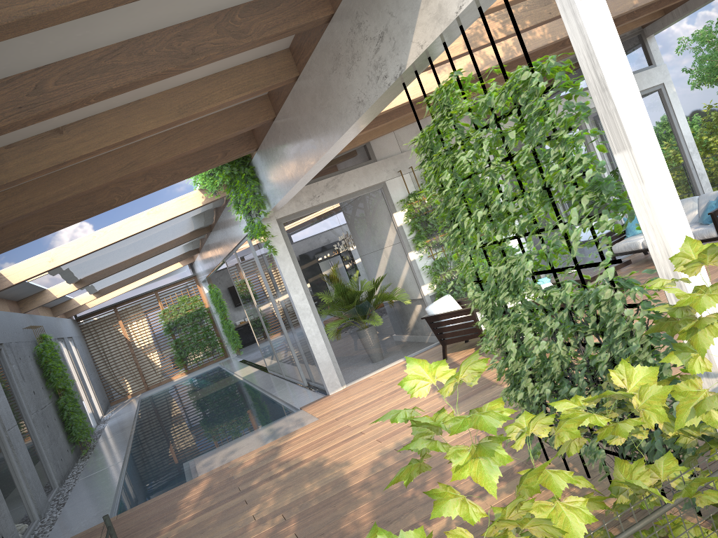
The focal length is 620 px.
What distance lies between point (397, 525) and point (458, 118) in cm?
265

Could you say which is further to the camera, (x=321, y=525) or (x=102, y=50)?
(x=321, y=525)

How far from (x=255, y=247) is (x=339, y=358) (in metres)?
2.63

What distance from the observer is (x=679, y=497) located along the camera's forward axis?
1.61 meters

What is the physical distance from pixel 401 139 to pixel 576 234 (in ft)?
23.5

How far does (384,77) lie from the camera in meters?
4.00

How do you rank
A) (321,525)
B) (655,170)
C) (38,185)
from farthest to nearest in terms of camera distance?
(38,185)
(321,525)
(655,170)

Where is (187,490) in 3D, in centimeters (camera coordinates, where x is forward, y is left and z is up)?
(693, 191, -247)

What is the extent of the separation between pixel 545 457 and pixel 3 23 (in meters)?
3.87

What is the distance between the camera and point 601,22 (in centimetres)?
245

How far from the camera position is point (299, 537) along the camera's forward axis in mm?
4547

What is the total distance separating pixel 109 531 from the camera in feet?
11.3

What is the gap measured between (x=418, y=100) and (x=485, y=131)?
528 centimetres

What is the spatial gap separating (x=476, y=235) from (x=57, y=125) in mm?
3277

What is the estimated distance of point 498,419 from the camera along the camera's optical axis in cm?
140

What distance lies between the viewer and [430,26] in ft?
10.9

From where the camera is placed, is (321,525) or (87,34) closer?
(87,34)

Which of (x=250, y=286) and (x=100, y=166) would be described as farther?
(x=250, y=286)

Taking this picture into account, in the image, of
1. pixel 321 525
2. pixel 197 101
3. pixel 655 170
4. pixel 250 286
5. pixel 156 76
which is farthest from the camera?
pixel 250 286

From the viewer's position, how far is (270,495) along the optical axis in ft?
18.7

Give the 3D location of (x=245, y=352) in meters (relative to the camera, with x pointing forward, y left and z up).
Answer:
(20.98, 3.84, -2.83)

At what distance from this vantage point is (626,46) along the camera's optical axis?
11330 millimetres

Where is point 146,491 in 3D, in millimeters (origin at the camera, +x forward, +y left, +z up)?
(7953, 2722, -2847)
